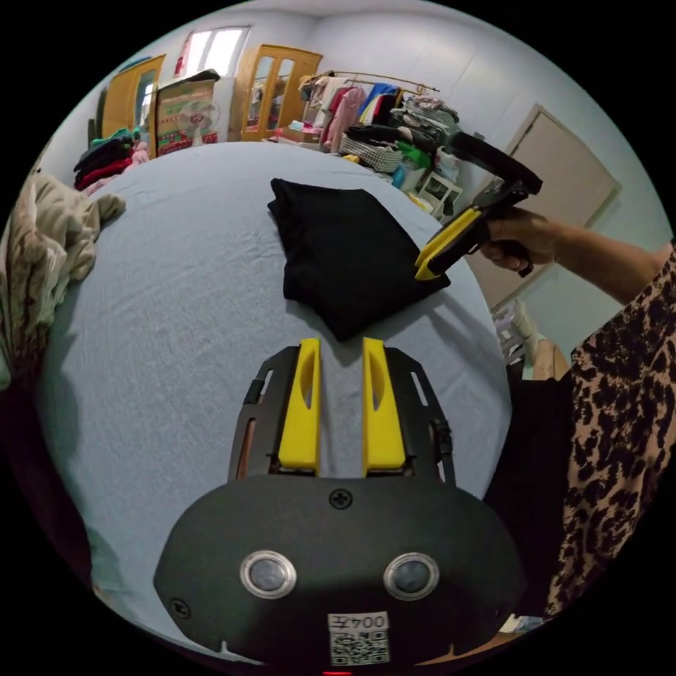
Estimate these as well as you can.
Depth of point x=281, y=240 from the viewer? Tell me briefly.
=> Point x=281, y=240 is at a depth of 0.248 meters.
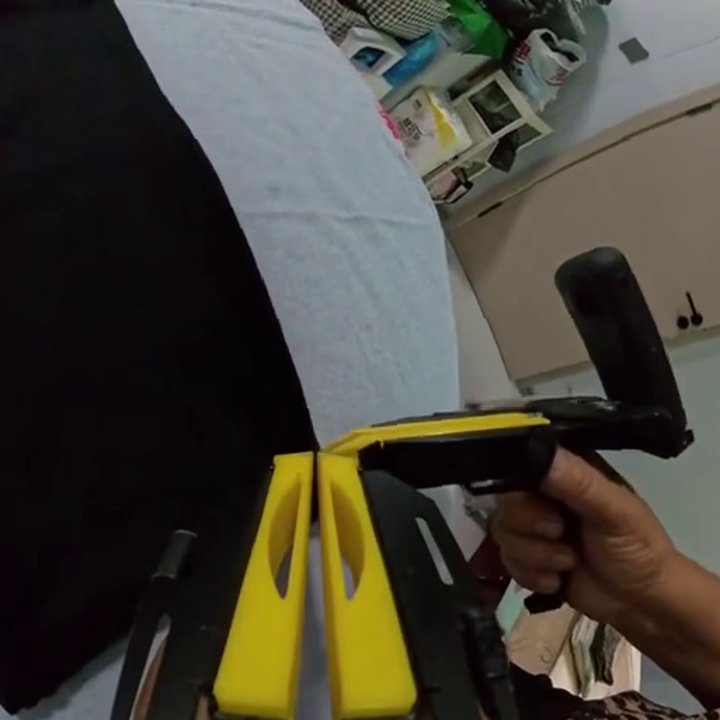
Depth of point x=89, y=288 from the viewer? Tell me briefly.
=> Point x=89, y=288 is at a depth of 0.156 meters.
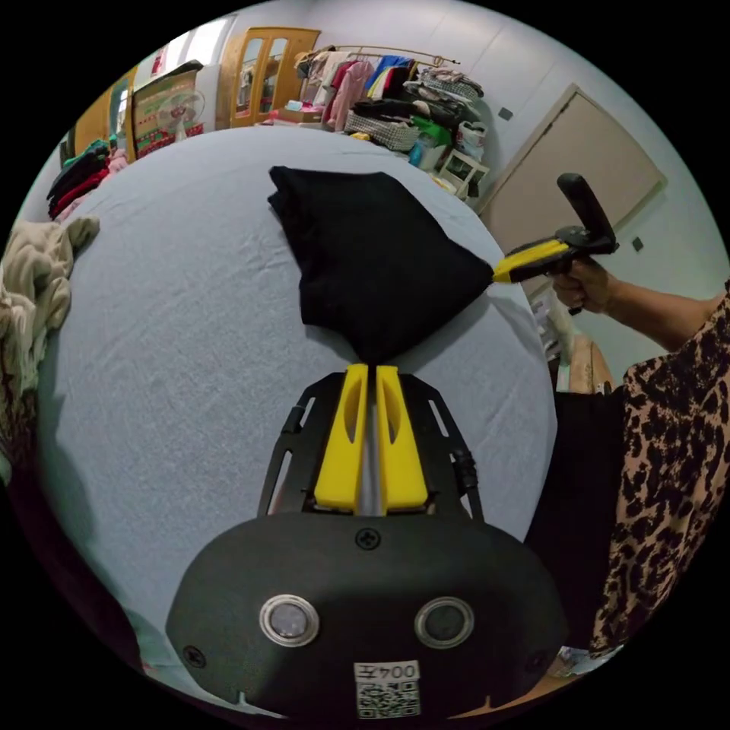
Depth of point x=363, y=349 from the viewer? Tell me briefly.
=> Point x=363, y=349 is at a depth of 0.175 meters.
